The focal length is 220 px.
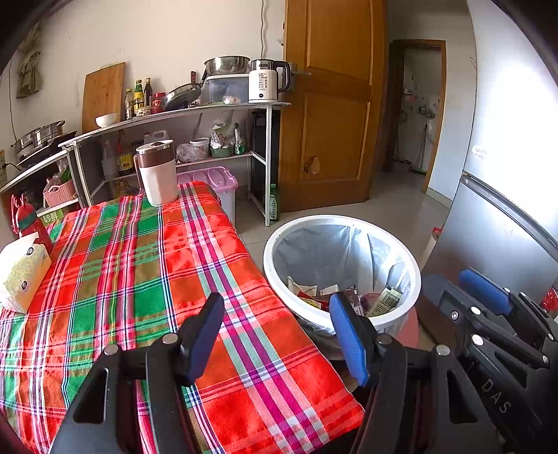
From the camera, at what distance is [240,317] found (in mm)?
220

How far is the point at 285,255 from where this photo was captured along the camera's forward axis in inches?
14.27

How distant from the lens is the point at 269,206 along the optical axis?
1263mm

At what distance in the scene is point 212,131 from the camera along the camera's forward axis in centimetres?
106.8

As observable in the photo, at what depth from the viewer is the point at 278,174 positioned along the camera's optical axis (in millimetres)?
1307

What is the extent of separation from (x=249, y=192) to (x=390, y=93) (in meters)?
2.295

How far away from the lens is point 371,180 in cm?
158.5

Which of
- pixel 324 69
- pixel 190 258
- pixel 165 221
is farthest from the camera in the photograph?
pixel 324 69

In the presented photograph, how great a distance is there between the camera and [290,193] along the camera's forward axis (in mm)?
1374

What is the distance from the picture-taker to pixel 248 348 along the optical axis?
19.0cm

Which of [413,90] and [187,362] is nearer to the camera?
[187,362]

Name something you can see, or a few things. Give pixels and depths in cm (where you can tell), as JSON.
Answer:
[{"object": "red bottle", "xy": [31, 224]}, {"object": "white trash bin", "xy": [279, 269]}, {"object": "tissue box", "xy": [21, 272]}, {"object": "table", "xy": [140, 279], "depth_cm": 24.9}]

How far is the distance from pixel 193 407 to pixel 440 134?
272.1 centimetres

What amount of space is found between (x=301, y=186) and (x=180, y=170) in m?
0.786

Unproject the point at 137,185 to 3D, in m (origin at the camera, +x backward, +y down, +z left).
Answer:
(-1.137, -0.350, 0.881)

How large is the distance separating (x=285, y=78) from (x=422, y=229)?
1.419 metres

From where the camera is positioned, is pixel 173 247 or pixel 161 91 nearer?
pixel 173 247

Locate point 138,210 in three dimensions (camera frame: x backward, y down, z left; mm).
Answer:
(-409, -67, 309)
